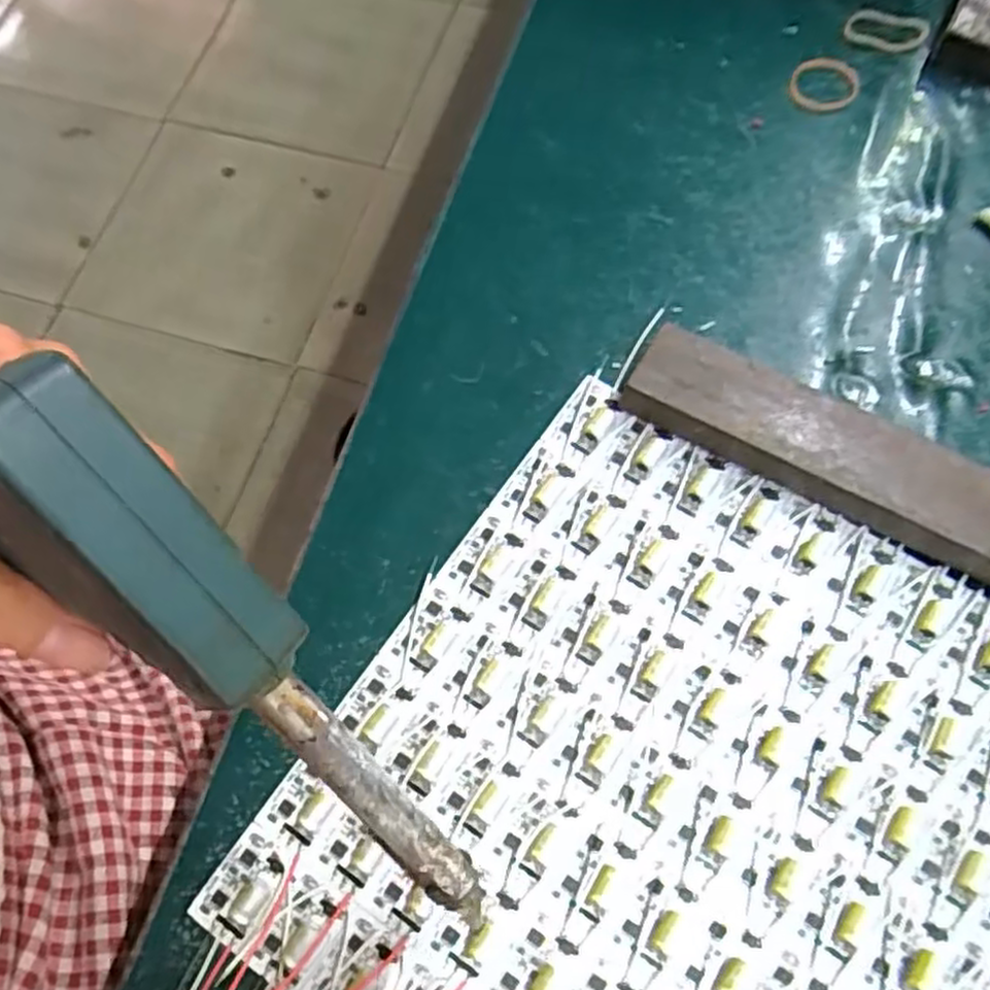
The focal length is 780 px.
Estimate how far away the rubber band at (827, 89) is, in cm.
35.6
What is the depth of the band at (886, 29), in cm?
35.5
